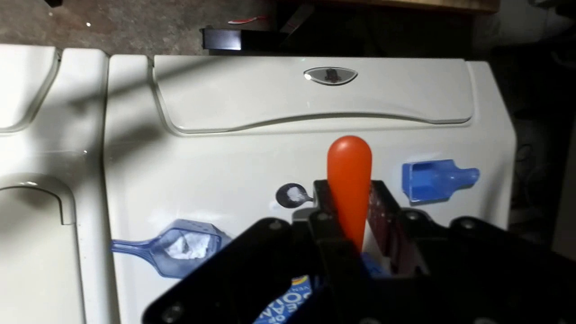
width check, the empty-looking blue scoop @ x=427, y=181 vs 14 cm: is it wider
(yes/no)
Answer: No
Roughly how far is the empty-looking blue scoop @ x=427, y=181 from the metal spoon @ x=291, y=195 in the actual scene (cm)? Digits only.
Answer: 23.3
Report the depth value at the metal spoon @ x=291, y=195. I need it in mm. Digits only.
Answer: 511
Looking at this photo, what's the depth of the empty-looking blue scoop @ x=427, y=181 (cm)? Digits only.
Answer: 55.5
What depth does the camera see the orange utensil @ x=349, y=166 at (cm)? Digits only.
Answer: 15.5
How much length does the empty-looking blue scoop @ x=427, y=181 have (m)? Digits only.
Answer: 0.118
